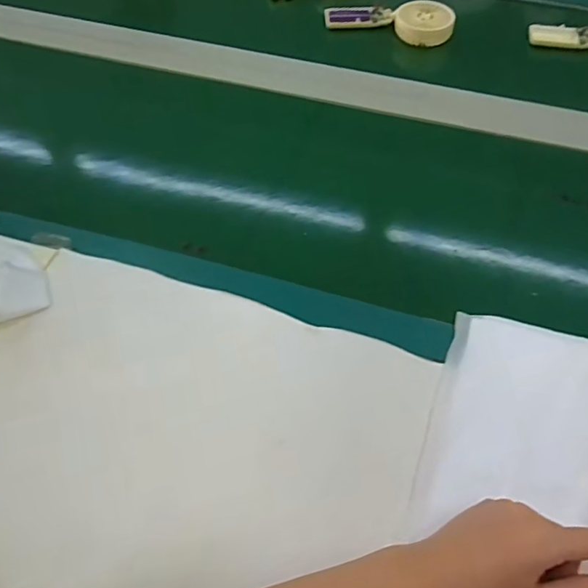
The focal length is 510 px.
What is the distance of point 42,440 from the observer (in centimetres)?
47.0

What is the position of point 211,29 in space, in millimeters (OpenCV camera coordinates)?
(-152, -507, 978)

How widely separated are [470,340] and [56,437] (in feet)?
1.197

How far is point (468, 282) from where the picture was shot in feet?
1.942

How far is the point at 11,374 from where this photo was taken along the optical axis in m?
0.493

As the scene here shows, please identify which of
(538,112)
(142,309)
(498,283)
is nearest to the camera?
(142,309)

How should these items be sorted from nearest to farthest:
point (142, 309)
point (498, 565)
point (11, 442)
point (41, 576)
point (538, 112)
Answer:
1. point (498, 565)
2. point (41, 576)
3. point (11, 442)
4. point (142, 309)
5. point (538, 112)

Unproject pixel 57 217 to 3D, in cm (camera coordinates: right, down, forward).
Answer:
(-30.7, -10.5, 73.0)

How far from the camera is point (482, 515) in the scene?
1.097 ft

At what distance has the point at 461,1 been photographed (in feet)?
2.439

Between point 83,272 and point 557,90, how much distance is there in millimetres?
721

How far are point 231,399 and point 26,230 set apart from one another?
0.314 meters

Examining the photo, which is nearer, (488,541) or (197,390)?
(488,541)

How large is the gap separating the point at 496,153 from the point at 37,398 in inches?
20.90

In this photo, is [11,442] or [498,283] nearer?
[11,442]

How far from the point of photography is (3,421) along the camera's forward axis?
47.5cm

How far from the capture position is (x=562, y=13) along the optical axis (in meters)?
0.732

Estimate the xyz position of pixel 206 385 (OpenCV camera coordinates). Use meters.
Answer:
(-0.073, 0.079, 0.479)

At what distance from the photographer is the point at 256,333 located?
48.7cm

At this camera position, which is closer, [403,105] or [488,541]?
[488,541]

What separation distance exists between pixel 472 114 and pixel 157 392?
1.886ft

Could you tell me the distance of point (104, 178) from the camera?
739 millimetres

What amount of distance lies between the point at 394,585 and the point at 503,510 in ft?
0.279
